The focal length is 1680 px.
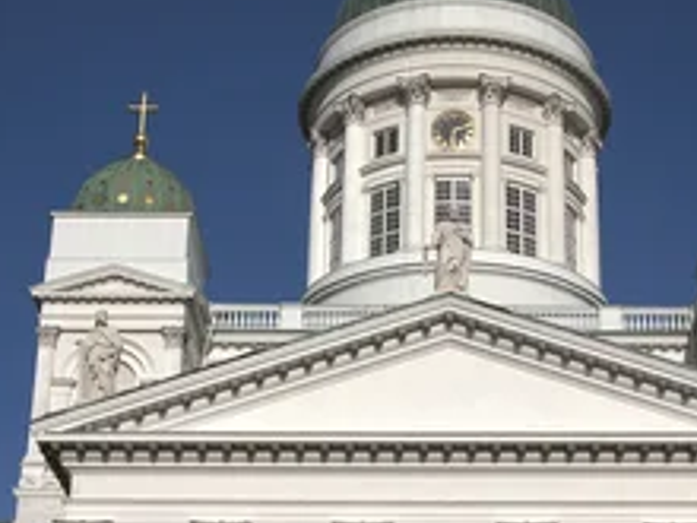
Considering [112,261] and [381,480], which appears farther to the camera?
[112,261]

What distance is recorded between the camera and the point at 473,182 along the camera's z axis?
46625 mm

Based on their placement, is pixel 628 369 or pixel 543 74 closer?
pixel 628 369

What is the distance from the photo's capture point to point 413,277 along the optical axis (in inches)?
1742

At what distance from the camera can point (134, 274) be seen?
42.6 metres

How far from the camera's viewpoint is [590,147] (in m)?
50.2

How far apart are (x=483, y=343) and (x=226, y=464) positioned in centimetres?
526

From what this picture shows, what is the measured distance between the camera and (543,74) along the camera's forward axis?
48602 millimetres

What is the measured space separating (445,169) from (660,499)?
18482 millimetres

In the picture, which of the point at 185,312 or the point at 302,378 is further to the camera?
the point at 185,312

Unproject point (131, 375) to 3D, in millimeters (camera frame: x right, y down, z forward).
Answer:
(-5296, 2791, 41147)

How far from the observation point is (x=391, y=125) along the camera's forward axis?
48.6 meters

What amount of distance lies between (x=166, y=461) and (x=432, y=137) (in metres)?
19.1

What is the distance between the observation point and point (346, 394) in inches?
1230

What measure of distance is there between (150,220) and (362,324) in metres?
14.0

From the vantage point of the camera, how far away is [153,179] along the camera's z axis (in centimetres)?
4576

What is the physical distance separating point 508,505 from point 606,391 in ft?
9.31

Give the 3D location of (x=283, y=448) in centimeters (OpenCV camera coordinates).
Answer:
(-118, 340, 3053)

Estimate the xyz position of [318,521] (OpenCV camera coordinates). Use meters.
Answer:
(-0.55, 4.70, 30.21)

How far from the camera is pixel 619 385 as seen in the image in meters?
30.8

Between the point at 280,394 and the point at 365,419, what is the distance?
1.66 metres
